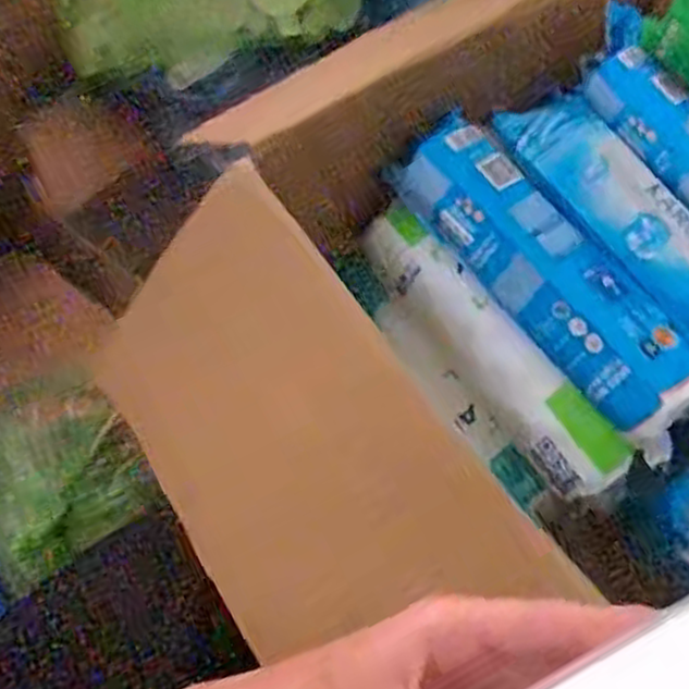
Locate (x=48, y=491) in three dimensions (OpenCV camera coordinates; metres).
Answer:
(-0.257, 0.125, 0.736)

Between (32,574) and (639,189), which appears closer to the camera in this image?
(639,189)

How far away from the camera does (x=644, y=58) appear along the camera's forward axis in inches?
22.31

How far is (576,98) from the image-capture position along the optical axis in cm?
59.5

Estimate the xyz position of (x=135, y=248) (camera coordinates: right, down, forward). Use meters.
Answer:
(-0.225, -0.105, 0.882)

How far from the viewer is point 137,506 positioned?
0.719 m

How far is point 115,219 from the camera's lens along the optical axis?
0.876m

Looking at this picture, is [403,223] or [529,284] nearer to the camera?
[529,284]

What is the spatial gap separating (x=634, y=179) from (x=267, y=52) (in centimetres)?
48.2

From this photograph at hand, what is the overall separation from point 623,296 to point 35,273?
1.994ft

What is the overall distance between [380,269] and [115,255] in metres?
0.368

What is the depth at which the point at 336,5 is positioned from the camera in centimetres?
89.8

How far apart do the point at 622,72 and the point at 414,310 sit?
0.237 m

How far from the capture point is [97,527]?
713 millimetres

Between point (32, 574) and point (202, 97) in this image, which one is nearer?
point (32, 574)

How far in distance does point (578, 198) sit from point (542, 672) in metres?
0.364

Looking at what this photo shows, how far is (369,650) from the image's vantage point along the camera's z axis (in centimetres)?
30.1

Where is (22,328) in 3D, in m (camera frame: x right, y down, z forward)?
(-0.338, -0.020, 0.871)

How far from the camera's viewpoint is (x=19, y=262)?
85.7 centimetres

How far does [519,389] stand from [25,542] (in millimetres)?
433

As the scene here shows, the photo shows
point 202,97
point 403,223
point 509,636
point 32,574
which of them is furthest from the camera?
point 202,97

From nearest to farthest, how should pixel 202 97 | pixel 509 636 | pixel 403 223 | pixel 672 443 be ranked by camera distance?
1. pixel 509 636
2. pixel 672 443
3. pixel 403 223
4. pixel 202 97

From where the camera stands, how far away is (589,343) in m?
0.535
